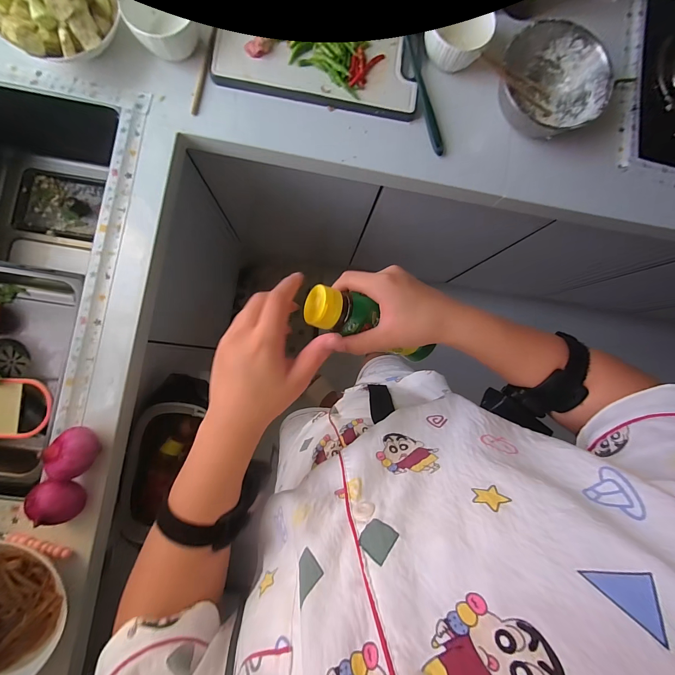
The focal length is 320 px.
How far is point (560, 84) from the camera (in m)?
0.539
